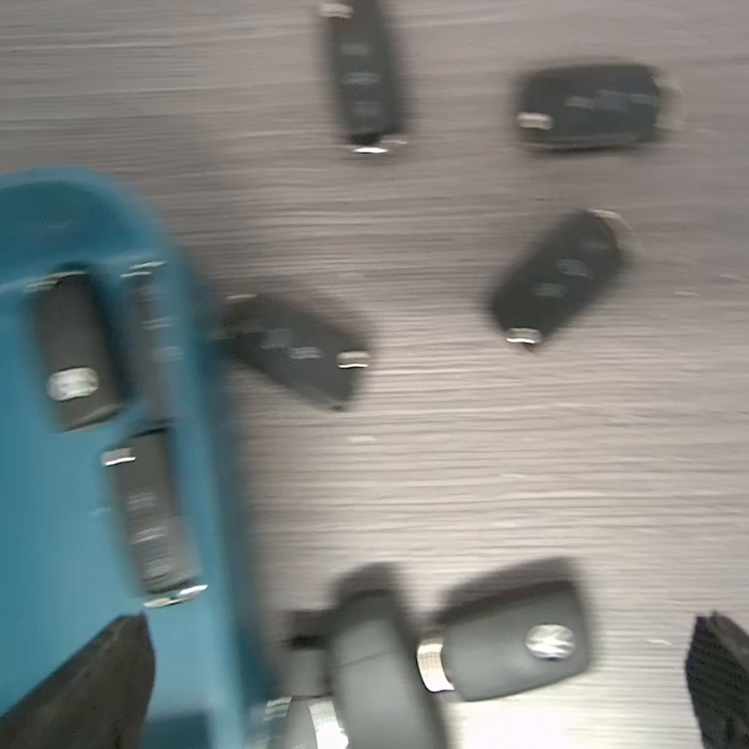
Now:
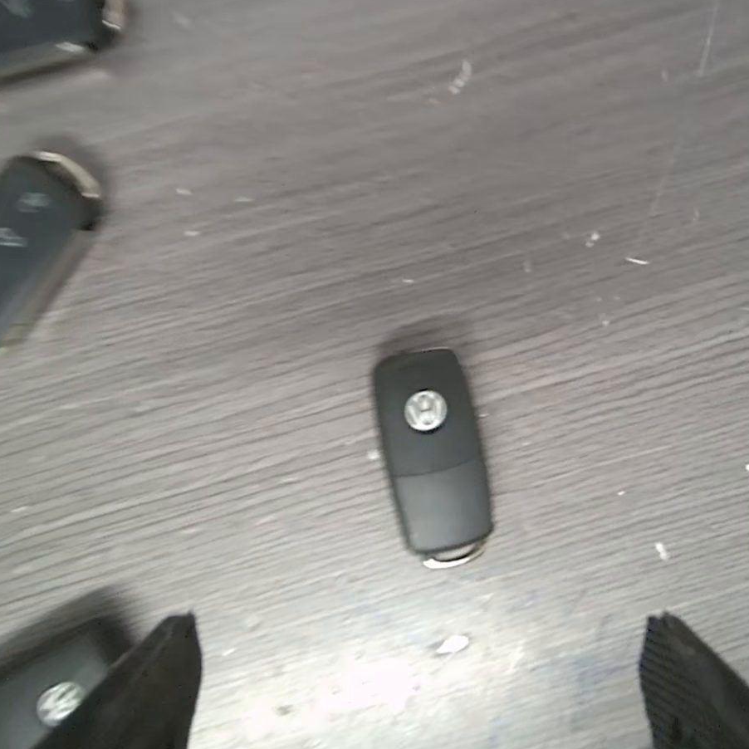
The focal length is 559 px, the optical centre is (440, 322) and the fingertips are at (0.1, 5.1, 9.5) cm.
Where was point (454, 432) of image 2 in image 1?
out of view
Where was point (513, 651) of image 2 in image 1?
out of view
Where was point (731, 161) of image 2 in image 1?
out of view
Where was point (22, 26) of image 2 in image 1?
[609, 118]
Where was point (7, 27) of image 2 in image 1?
[598, 117]
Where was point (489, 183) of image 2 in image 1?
out of view
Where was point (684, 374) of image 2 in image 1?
out of view
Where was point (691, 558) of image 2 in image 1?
out of view
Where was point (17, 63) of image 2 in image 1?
[593, 142]
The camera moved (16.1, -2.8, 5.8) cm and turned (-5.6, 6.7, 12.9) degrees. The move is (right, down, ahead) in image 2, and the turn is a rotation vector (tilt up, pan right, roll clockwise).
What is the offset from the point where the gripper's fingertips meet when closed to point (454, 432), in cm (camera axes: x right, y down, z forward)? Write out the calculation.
Same point in image 1: out of view, so can't triangulate
Depth ≈ 18.4 cm
Right of the camera ≈ 0.5 cm
Down from the camera ≈ 3.4 cm
From the fingertips = (right, down, depth) - fingertips = (0.5, 3.4, 18.4) - (0.1, 5.1, 9.5) = (0.4, -1.7, 8.9) cm
Would the fingertips close on that exact spot? no
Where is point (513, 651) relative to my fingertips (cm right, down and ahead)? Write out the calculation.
Same point in image 1: out of view, so can't triangulate
Depth ≈ 19.7 cm
Right of the camera ≈ 2.6 cm
Down from the camera ≈ 10.8 cm
From the fingertips = (right, down, depth) - fingertips = (2.6, 10.8, 19.7) - (0.1, 5.1, 9.5) = (2.5, 5.7, 10.2) cm
Would the fingertips close on that exact spot? no
